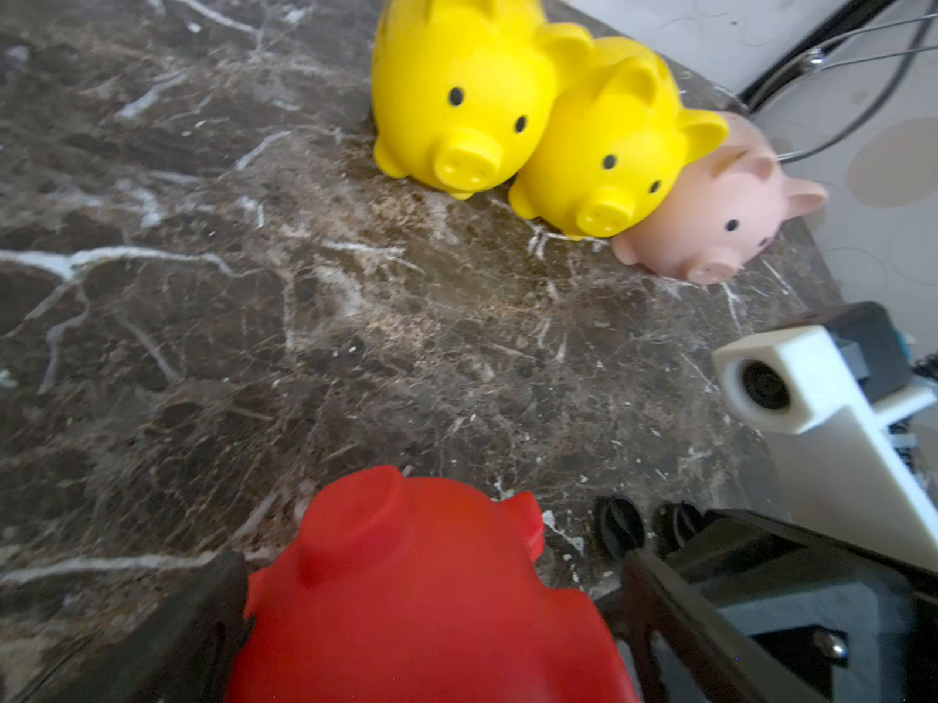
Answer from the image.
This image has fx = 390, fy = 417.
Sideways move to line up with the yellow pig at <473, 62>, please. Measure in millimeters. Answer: Right: 19 millimeters
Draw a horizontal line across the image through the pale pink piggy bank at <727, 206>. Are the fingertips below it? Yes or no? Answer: Yes
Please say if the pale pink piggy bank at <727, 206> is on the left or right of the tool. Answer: Right
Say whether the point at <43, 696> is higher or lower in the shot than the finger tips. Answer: Lower
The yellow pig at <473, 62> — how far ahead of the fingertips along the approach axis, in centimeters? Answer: About 15.4 centimeters
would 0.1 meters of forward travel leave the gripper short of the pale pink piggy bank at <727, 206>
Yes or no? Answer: Yes
